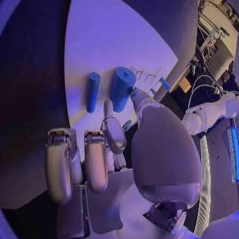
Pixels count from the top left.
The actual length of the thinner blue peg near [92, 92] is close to five centimetres.
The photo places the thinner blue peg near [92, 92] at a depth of ten centimetres.
